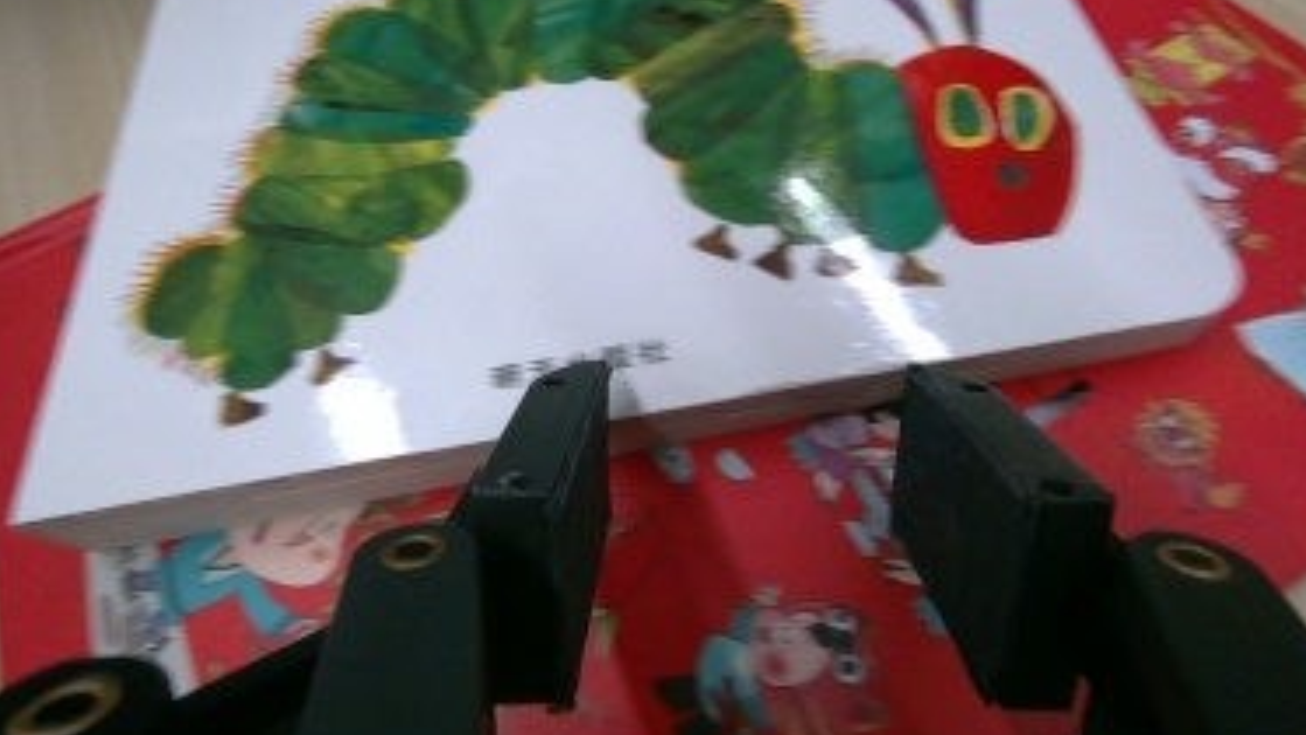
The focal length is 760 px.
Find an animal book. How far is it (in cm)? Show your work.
Location: (768, 169)
Edge pixels: (84, 268), (1116, 71)
Span in the image = √((1116 − 84)² + (268 − 71)²) = 1051 px
True span ≈ 15.8 cm
Depth = focal length × true span / span in the image = 760 × 15.8 / 1051 = 11.4 cm
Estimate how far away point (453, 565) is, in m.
0.061
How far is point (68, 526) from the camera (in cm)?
9.6
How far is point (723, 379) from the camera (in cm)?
9.3
